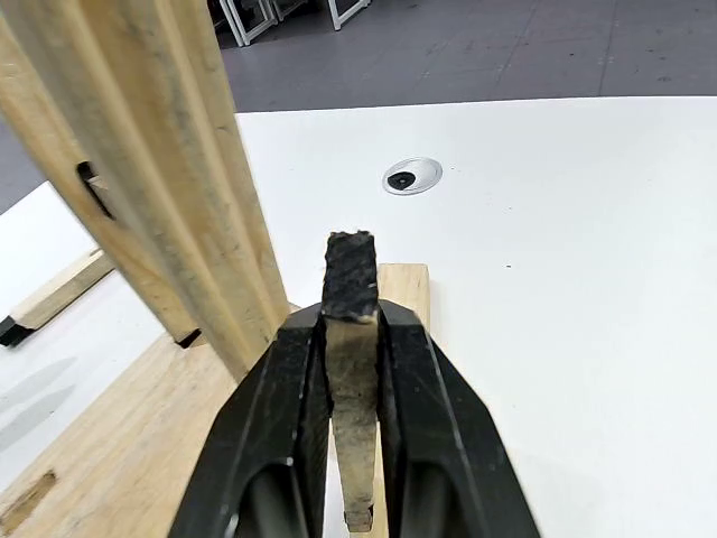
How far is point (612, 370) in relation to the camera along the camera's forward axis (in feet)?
0.59

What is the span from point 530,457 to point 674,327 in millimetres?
109

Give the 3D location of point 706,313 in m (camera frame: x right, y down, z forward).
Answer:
(0.192, 0.013, 0.185)

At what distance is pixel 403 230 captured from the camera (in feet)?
0.94

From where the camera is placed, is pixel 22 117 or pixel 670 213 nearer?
pixel 22 117

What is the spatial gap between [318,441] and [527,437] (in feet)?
0.47

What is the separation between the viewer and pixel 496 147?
318 millimetres

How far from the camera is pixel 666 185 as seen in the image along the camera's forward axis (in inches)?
9.52

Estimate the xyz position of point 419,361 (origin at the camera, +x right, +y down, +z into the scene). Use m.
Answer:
(0.013, 0.015, 0.069)

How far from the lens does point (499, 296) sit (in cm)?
22.3

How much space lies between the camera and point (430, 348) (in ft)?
0.24

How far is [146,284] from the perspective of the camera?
20.9 cm

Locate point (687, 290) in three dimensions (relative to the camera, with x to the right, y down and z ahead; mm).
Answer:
(191, 0, 194)

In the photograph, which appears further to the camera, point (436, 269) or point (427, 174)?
point (427, 174)

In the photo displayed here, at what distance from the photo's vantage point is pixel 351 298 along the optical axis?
0.07 m

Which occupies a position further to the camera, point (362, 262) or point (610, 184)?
point (610, 184)

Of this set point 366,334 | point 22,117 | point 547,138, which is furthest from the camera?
point 547,138

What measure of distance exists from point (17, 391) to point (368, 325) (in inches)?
15.08

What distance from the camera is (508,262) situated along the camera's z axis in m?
0.24

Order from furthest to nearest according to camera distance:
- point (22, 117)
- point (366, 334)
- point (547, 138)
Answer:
point (547, 138)
point (22, 117)
point (366, 334)

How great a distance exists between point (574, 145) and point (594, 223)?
96mm

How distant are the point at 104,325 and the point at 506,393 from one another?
341 millimetres

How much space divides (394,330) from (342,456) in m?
0.05
